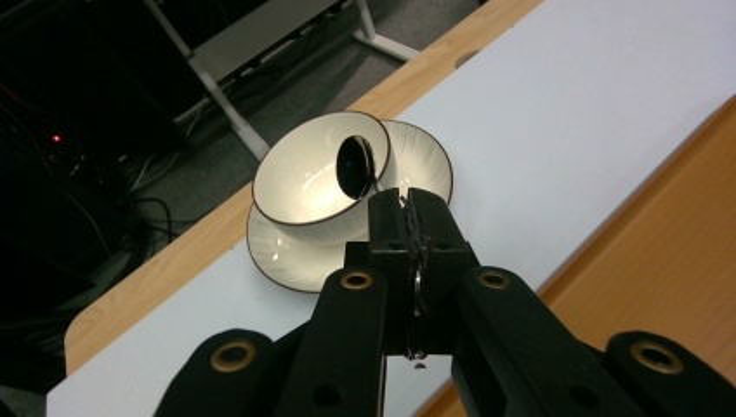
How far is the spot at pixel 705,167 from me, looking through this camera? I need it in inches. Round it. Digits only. 10
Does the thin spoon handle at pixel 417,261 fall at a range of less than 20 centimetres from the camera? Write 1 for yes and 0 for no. 1
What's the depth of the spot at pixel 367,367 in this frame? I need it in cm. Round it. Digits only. 5
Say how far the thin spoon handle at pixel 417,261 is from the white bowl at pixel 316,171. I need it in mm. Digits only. 253
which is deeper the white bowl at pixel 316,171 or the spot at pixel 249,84 spot at pixel 249,84
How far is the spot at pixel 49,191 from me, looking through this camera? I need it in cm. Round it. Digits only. 110
